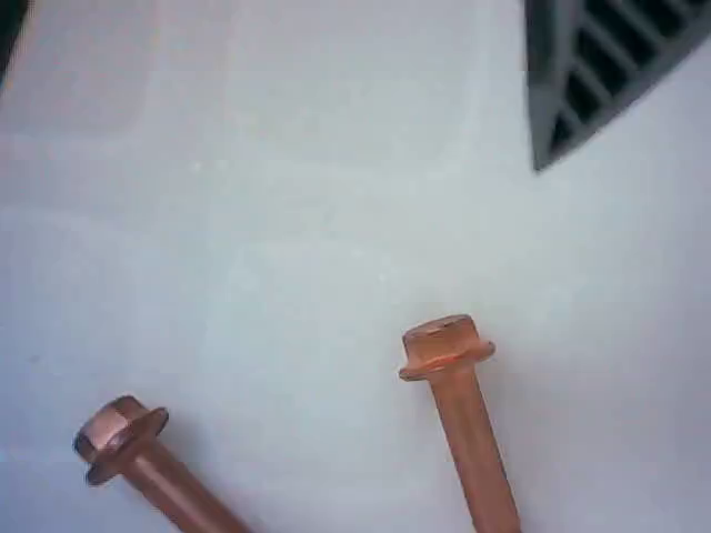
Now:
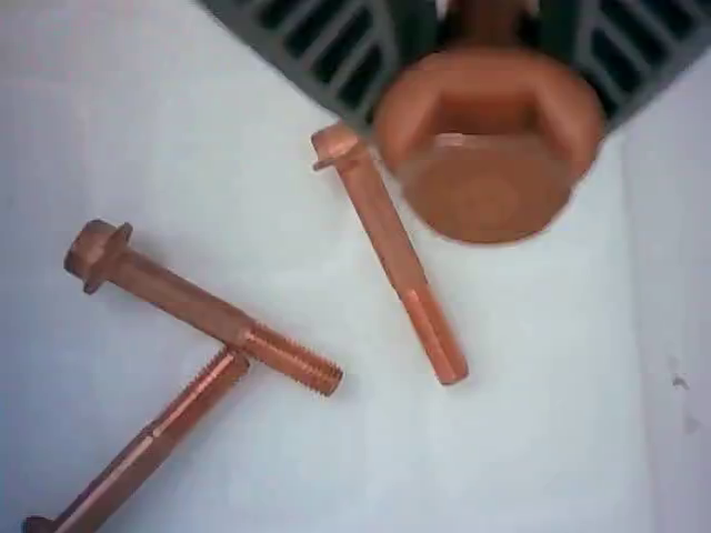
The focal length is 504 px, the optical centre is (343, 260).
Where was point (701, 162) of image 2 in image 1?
out of view
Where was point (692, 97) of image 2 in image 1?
out of view
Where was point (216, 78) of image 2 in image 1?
out of view
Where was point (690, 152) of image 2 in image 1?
out of view
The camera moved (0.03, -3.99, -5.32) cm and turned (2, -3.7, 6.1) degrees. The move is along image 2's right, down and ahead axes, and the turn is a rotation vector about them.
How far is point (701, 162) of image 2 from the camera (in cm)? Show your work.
Same point in image 1: out of view, so can't triangulate
Depth by eye ≈ 27.4 cm
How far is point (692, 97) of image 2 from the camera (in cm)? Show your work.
Same point in image 1: out of view, so can't triangulate
Depth by eye ≈ 27.2 cm
